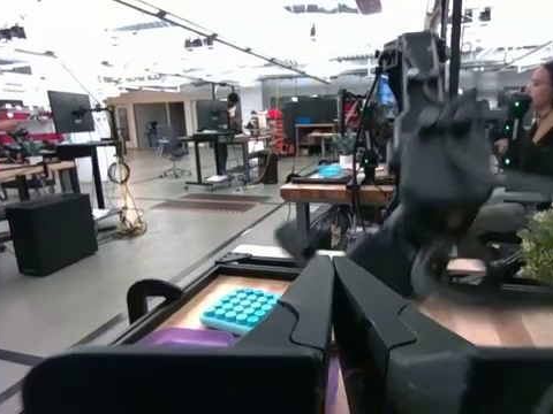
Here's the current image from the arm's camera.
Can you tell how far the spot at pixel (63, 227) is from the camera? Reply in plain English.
Roughly 330 cm from the viewpoint.
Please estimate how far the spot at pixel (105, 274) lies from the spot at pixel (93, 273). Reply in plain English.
~12 cm
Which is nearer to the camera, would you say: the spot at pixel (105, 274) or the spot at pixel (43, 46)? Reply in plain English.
Looks like the spot at pixel (105, 274).
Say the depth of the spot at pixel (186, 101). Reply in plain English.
592 cm from the camera.
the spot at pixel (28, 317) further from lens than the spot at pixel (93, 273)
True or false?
False.
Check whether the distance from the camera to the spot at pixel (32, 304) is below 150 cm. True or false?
False.
